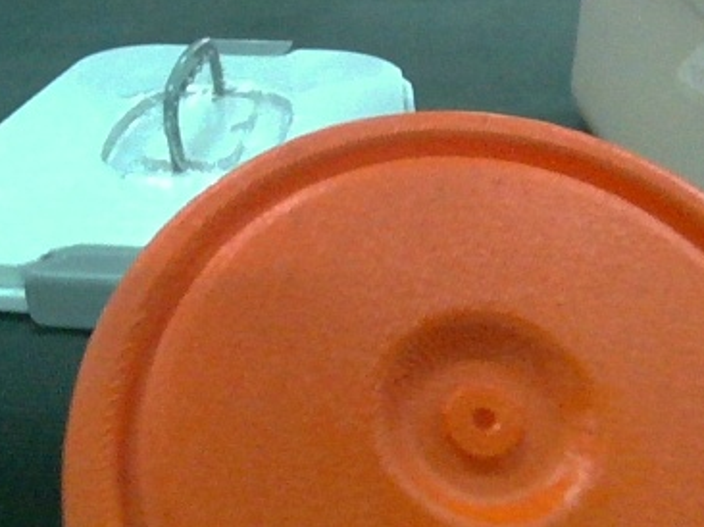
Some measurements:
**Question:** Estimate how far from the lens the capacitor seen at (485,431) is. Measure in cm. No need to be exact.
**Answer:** 7 centimeters

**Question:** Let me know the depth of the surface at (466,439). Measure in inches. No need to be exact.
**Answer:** 3 inches

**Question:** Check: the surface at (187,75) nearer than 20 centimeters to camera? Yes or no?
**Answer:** no

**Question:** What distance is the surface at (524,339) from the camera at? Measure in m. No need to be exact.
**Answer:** 0.07 meters

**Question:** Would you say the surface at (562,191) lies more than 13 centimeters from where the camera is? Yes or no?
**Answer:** no

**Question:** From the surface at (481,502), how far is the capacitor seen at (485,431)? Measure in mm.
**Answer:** 6 millimeters

